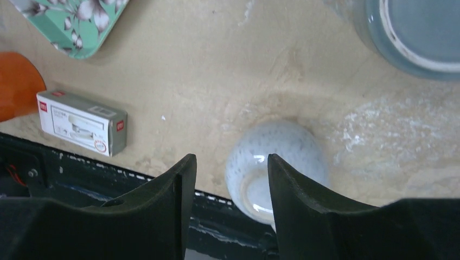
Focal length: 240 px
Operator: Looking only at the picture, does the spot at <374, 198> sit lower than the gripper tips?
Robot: Yes.
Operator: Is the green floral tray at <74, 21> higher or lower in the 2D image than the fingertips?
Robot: In the 2D image, the green floral tray at <74, 21> appears higher than the fingertips.
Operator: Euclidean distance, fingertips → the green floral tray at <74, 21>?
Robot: Something like 0.268 m.
